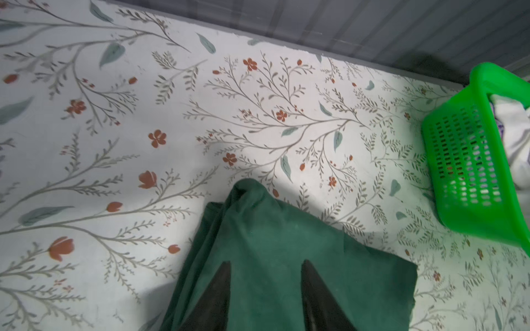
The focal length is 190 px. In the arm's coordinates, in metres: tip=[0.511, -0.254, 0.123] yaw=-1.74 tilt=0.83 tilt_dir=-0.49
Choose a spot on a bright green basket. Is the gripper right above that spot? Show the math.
Bright green basket: pixel (477, 203)
Going straight down, the gripper lands at: (235, 255)
Gap right in the image ≈ 0.321 m
Gap up in the image ≈ 0.050 m
Image right, in the arm's axes = (cos(yaw), sin(yaw)) = (cos(-1.74), sin(-1.74)) = (-0.168, -0.986)
Image up, in the arm's axes = (-sin(yaw), cos(yaw)) = (0.986, -0.168)
Move = gap right · image right + gap up · image up = 0.321 · (-0.168, -0.986) + 0.050 · (0.986, -0.168) = (-0.005, -0.325) m
Target = tip + move = (0.511, -0.254) + (-0.005, -0.325) = (0.506, -0.579) m
Distance to move = √((-0.005)² + (-0.325)²) = 0.325 m
Lined up (within 0.02 m)? 0.325 ≥ 0.02, so no
